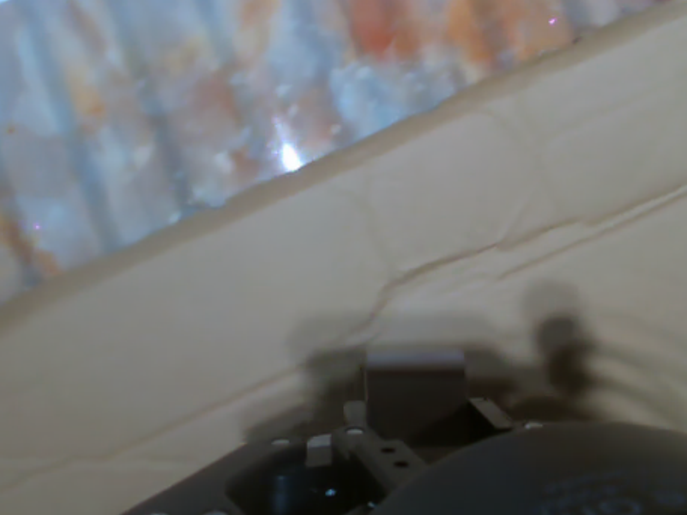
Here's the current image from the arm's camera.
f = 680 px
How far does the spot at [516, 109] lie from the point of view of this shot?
35.6 centimeters.

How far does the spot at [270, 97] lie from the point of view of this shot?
35.9 centimeters.

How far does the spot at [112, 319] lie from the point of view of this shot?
34.5 centimeters.

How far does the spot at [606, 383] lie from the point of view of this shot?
35.8 centimeters.

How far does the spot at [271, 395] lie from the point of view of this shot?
35.0 centimeters.

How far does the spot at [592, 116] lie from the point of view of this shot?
35.7 centimeters.

